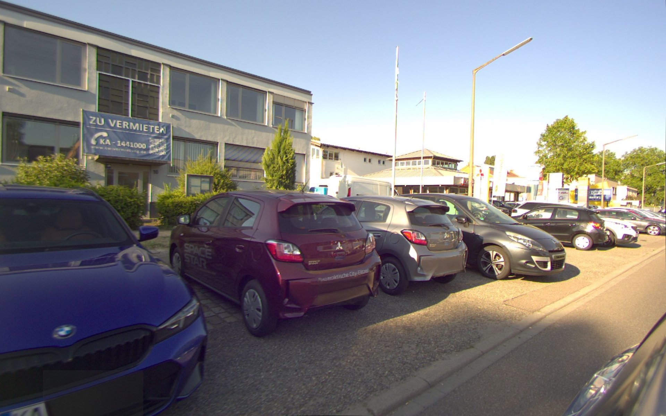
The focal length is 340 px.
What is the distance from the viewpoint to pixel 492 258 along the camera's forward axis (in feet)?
22.5

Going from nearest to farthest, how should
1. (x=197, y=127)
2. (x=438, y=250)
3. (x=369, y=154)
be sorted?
1. (x=438, y=250)
2. (x=197, y=127)
3. (x=369, y=154)

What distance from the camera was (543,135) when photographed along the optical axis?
54.0 metres

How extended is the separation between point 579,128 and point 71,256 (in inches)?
2520

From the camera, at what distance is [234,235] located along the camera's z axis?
3963mm

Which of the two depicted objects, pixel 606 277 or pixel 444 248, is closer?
pixel 444 248

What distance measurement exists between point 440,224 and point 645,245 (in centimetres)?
1382

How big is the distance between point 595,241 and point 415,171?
27.8m

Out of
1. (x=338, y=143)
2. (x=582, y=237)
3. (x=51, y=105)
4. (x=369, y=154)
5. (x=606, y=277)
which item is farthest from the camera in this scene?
(x=369, y=154)

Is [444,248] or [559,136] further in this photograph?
[559,136]

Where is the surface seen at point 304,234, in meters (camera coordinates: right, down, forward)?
(-0.25, 0.31, 3.55)

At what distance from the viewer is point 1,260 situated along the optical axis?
2.28 metres

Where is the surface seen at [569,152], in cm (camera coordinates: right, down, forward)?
(3546, -729, 5078)

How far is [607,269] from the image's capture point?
27.1ft

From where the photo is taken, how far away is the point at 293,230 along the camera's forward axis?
3.52 m

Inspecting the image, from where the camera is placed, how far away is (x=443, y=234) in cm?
531

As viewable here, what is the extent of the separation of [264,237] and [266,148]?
1286cm

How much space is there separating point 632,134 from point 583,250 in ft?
115

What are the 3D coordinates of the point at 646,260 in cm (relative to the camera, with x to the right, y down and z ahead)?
(962, 164, 1042)

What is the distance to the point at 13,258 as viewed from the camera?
2482 mm

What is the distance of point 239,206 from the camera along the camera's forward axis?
4320 millimetres

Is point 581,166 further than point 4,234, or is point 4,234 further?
point 581,166

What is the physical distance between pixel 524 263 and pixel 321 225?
4.56 meters
